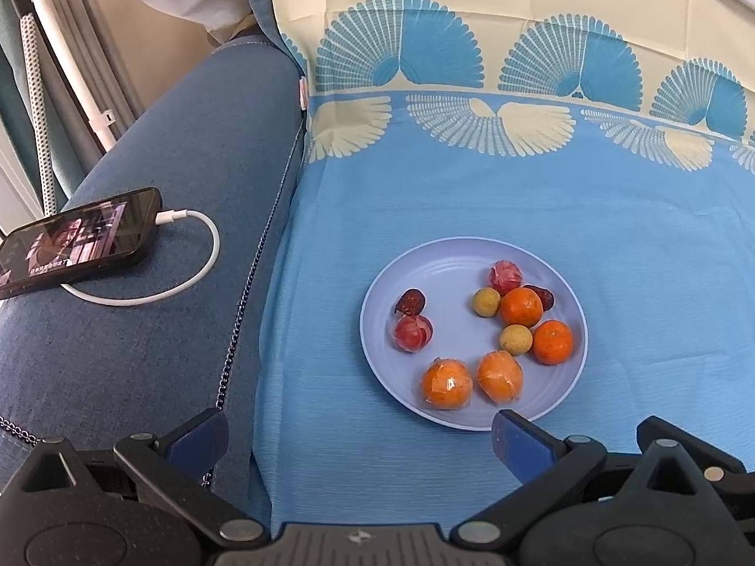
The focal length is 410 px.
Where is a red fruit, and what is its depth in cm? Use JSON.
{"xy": [412, 333], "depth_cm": 33.2}
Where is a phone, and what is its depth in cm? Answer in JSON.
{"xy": [103, 235], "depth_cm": 23.7}
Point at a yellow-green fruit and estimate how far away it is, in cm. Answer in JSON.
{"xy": [514, 340], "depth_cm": 32.4}
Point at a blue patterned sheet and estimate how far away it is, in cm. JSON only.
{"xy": [668, 215], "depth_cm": 41.0}
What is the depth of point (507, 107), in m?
0.57
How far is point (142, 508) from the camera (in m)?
0.06
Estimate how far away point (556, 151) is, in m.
0.51
